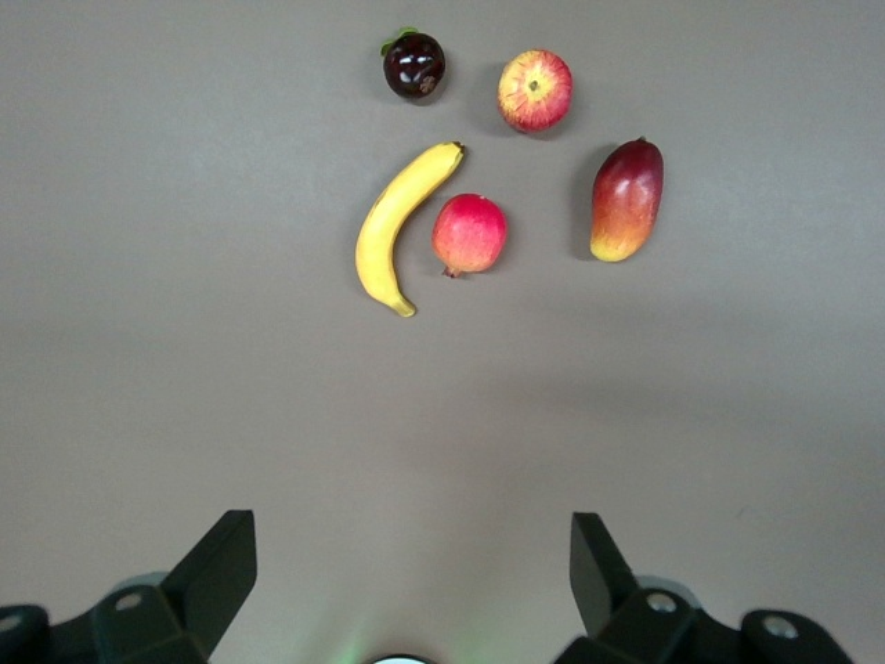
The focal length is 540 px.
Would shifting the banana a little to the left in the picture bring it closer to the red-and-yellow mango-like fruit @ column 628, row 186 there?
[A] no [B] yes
A
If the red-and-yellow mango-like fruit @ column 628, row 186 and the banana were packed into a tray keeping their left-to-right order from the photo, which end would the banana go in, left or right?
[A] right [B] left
B
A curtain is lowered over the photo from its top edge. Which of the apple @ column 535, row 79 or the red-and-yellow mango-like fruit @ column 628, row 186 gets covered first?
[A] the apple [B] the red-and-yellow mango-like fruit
A
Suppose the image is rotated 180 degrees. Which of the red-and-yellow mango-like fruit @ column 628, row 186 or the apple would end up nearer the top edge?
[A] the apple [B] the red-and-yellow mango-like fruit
B
